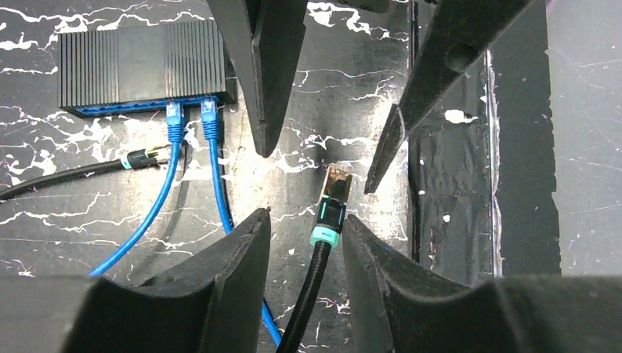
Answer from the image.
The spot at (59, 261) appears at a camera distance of 284 millimeters.
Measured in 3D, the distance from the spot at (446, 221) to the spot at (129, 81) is 290 millimeters.
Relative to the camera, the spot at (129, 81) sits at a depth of 277 millimeters.
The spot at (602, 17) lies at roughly 309 millimeters from the camera.
